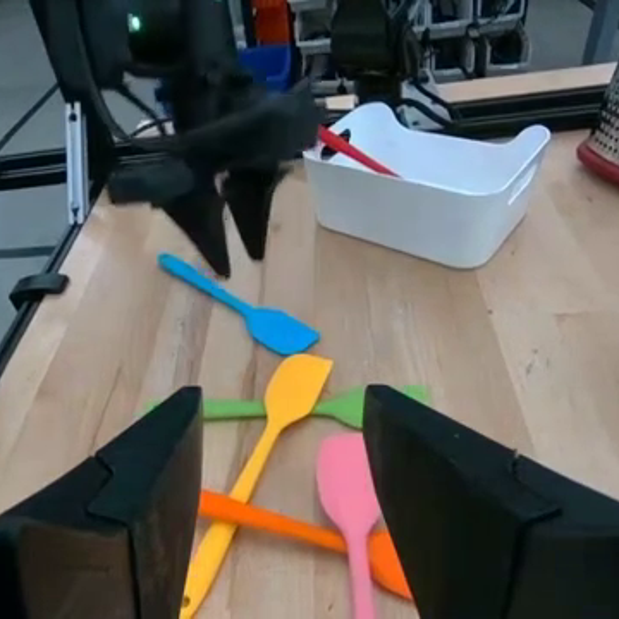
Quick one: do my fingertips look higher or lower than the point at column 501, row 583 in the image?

The fingertips are higher in the image.

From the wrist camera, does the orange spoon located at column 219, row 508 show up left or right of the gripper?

My answer: left.

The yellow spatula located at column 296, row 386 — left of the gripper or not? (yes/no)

no

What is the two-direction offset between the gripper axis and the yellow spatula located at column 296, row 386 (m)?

Shift 0.040 m right and 0.143 m down.

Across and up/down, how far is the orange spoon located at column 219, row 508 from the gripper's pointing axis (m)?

It's 0.017 m left and 0.181 m down.

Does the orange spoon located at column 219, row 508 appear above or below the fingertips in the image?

In the image, the orange spoon located at column 219, row 508 is below the fingertips.

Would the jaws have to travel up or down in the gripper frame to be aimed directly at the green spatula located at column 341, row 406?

The gripper should go down.

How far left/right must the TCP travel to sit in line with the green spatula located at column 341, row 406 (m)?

Maybe 0.072 m right.

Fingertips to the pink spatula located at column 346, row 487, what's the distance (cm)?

I estimate 26.1 cm.

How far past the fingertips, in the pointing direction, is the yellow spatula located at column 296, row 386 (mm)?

279 mm forward.

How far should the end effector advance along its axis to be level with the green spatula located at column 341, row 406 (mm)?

Close to 263 mm.

